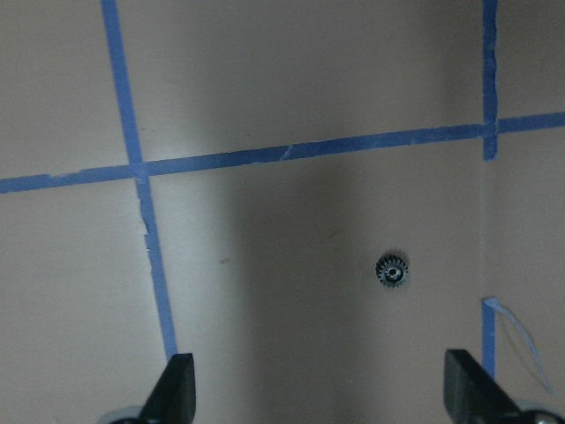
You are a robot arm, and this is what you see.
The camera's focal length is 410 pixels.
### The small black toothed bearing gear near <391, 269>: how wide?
0.022 m

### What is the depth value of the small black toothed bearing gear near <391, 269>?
0.300 m

